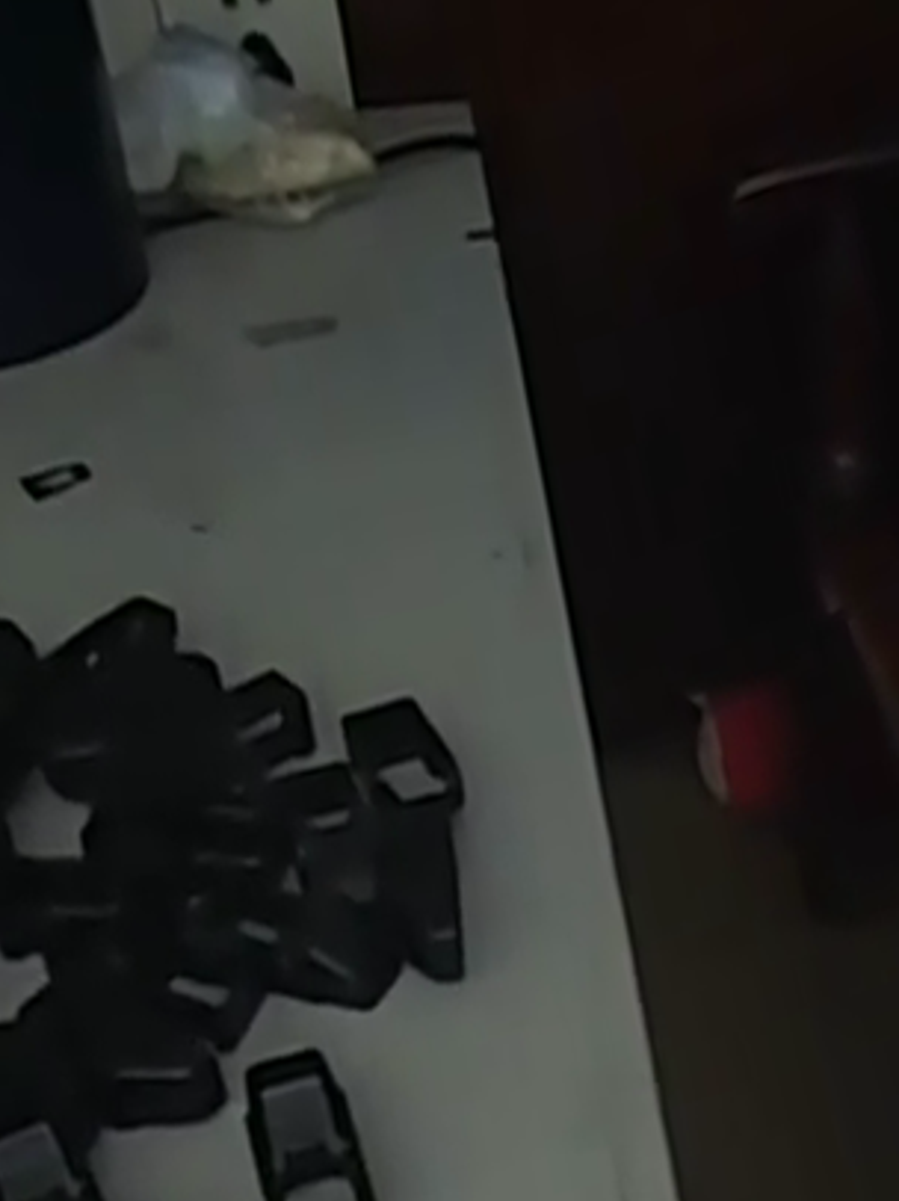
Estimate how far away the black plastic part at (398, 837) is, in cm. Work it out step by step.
Opposite edges: (385, 703), (456, 982)
True size ~ 7.5 cm
Size in pixels = sqrt((456 - 385)**2 + (982 - 703)**2) = 288 px
Focal length ~ 1970 px
Depth = focal length * true size / size in pixels = 1970 * 7.5 / 288 = 51.3 cm
